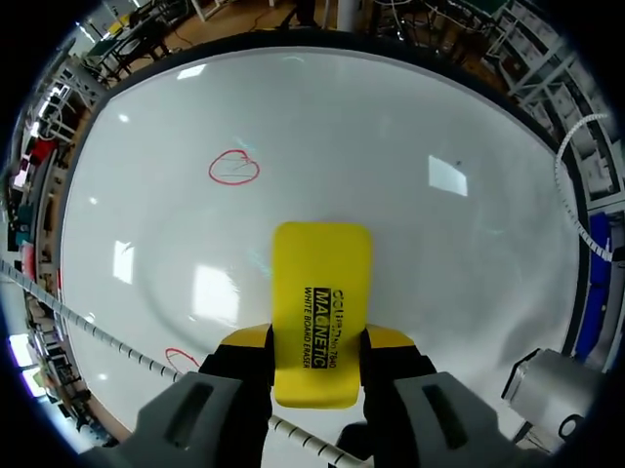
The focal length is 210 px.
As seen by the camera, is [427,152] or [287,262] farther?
[427,152]

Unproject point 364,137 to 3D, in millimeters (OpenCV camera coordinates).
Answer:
(33, -72, 131)

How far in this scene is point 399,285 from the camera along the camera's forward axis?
0.399 ft

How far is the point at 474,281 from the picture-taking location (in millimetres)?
119

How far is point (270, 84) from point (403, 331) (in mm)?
221

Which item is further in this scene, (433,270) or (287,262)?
(433,270)

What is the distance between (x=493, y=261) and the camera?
120 mm

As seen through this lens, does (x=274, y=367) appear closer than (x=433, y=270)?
Yes

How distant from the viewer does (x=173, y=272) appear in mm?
126

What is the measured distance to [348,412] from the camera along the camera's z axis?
0.113 metres

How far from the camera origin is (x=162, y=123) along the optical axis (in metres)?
0.142

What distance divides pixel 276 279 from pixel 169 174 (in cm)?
13.6

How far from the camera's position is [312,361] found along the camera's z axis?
89mm

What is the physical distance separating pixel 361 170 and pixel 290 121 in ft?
0.212

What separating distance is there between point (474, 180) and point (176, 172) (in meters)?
0.243

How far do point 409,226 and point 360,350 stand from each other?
0.269 ft

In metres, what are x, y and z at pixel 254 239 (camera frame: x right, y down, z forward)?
(-0.040, 0.000, 0.127)

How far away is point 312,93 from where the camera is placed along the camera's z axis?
0.136 metres

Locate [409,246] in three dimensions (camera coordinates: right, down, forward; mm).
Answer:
(59, 5, 124)

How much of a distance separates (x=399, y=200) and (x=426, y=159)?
0.138 ft

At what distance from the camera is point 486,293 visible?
4.64 inches
